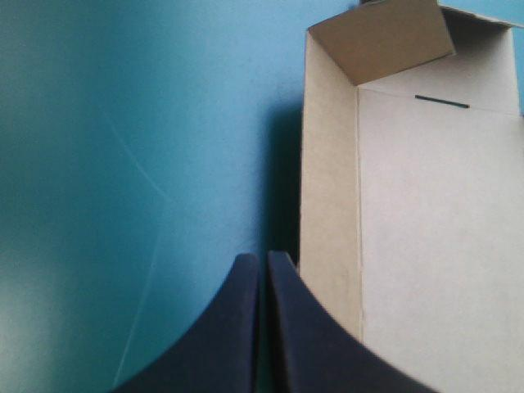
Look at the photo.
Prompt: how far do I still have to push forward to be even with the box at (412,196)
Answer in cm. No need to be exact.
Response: Around 22cm

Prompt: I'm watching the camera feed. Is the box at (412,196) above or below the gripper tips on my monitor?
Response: Above

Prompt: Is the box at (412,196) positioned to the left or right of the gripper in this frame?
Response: Right

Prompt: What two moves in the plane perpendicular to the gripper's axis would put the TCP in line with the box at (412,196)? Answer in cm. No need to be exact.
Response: Right 13cm; down 7cm

